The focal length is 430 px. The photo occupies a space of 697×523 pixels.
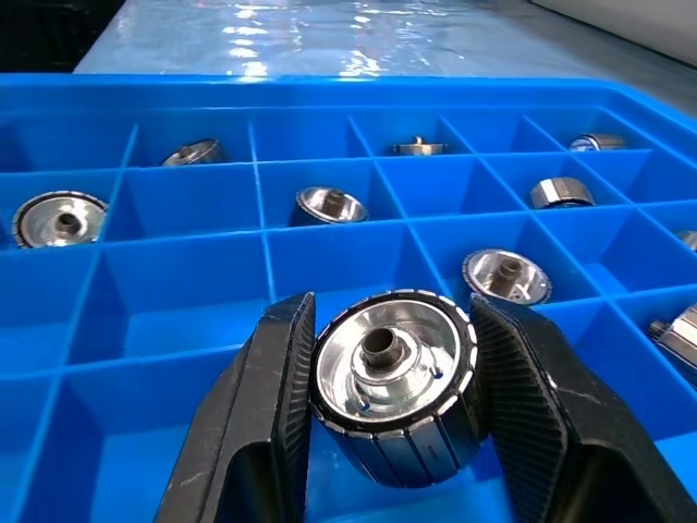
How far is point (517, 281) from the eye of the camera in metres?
0.162

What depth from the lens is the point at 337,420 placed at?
78 mm

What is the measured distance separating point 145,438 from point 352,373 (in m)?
0.077

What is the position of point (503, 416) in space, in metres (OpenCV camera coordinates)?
(0.029, 0.028, 0.076)

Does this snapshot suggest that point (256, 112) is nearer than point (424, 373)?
No

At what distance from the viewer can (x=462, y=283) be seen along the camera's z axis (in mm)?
177

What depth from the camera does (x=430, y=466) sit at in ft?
0.260

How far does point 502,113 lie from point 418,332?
0.220 meters

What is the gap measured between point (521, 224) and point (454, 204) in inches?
1.96

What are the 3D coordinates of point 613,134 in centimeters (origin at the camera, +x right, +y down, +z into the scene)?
(16.9, -8.0, 26.4)

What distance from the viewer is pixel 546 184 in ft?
0.683

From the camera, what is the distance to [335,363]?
0.295ft

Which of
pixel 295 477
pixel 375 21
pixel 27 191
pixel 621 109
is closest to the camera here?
pixel 295 477

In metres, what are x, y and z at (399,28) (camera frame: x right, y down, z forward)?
(0.076, -0.314, 0.570)

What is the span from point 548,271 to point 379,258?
6.8cm

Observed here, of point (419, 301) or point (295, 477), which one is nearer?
point (295, 477)

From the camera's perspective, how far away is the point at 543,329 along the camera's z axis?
7.4 centimetres

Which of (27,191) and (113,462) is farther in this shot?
(27,191)

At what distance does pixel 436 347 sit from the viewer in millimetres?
85

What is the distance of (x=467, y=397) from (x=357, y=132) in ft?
0.589

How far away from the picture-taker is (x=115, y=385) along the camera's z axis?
11.3cm

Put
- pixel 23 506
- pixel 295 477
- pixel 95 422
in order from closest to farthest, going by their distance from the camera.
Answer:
pixel 295 477 → pixel 23 506 → pixel 95 422

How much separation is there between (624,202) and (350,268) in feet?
0.446
